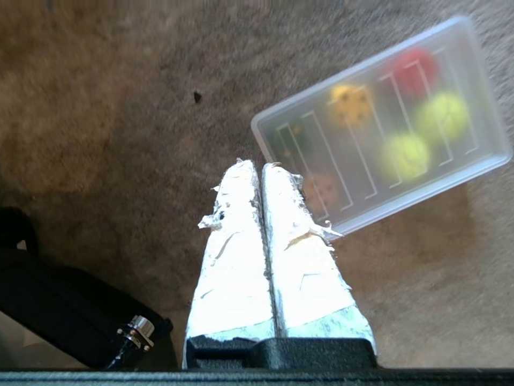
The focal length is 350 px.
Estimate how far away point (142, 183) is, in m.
0.503
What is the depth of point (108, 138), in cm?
49.0
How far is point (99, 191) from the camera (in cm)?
50.7
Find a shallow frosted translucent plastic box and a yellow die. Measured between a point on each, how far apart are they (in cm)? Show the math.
Shallow frosted translucent plastic box: pixel (390, 133), depth: about 42.9 cm
Yellow die: pixel (349, 106), depth: about 42.0 cm
Offset across the image: about 6.2 cm
Depth offset = 42.9 - 42.0 = 0.9 cm
Distance = sqrt(offset across the image^2 + depth offset^2) = sqrt(6.2^2 + 0.9^2) = 6.3 cm
